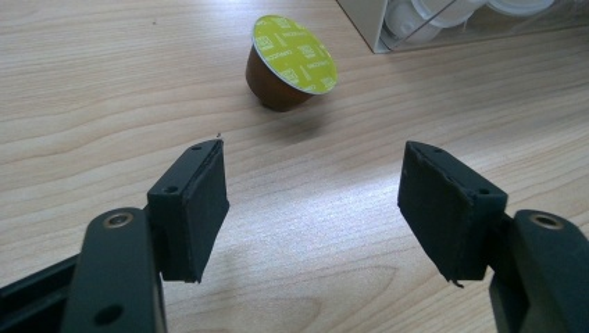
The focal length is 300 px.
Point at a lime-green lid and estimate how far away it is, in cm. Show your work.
Position in the image: (295, 56)
Opposite edges: (258, 19), (329, 89)
Size in the image = √((329 − 258)² + (89 − 19)²) = 100 px
Actual size ≈ 5.2 cm
Depth = focal length × actual size ÷ size in the image = 300 × 5.2 ÷ 100 = 15.6 cm
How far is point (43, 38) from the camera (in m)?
0.19
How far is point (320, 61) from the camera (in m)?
0.17
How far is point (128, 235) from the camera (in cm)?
6.5
